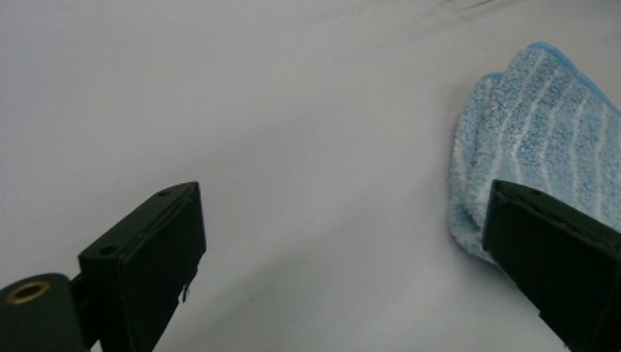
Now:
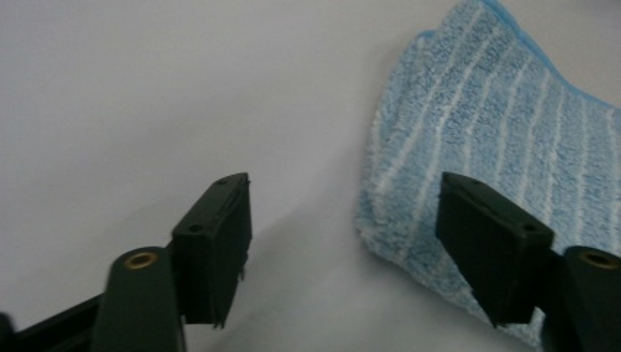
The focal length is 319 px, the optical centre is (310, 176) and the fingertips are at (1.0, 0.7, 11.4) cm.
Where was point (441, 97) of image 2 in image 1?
[512, 128]
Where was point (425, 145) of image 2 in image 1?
[508, 166]
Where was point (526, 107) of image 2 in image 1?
[590, 136]
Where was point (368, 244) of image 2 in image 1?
[468, 247]
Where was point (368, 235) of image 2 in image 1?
[469, 238]
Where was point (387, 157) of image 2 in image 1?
[480, 174]
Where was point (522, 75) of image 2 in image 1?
[582, 109]
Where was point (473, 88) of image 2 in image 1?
[541, 120]
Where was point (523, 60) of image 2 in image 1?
[582, 96]
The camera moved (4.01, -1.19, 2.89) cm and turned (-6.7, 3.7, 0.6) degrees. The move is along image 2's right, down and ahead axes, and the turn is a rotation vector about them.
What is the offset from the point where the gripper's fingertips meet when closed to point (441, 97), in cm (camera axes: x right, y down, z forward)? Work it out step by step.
Match in image 1: (512, 128)
Lens distortion: small
With the camera's turn undone = (512, 128) rotated by (6.7, -3.7, -0.6) degrees = (488, 90)
Shift in x = 488 - 441 = 47 px
Pixels from centre = 488 - 310 = 178 px
Depth = (focal length * move right - pixels from centre * move ahead) / shift = (319 * 4.01 - 178 * 2.89) / 47 = (1279.19 - 514.42) / 47 = 764.77 / 47 = 16.3 cm
Right of the camera = (x - centre x) * depth / focal length = (441 - 310) * 16.3 / 319 = 6.7 cm
Down from the camera = (y - centre y) * depth / focal length = (97 - 176) * 16.3 / 319 = -4.0 cm
From the fingertips = (right, down, depth) - fingertips = (6.7, -4.0, 16.3) - (1.0, 0.7, 11.4) = (5.7, -4.7, 4.9) cm
Would the fingertips close on that exact spot? no
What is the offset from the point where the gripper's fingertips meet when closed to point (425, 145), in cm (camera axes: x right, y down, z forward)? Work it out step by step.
Match in image 1: (508, 166)
Lens distortion: small
With the camera's turn undone = (508, 166) rotated by (6.7, -3.7, -0.6) degrees = (482, 127)
Shift in x = 482 - 425 = 57 px
Pixels from centre = 482 - 310 = 172 px
Depth = (focal length * move right - pixels from centre * move ahead) / shift = (319 * 4.01 - 172 * 2.89) / 57 = (1279.19 - 497.08) / 57 = 782.11 / 57 = 13.7 cm
Right of the camera = (x - centre x) * depth / focal length = (425 - 310) * 13.7 / 319 = 4.9 cm
Down from the camera = (y - centre y) * depth / focal length = (145 - 176) * 13.7 / 319 = -1.3 cm
From the fingertips = (right, down, depth) - fingertips = (4.9, -1.3, 13.7) - (1.0, 0.7, 11.4) = (3.9, -2.0, 2.3) cm
Would the fingertips close on that exact spot? no
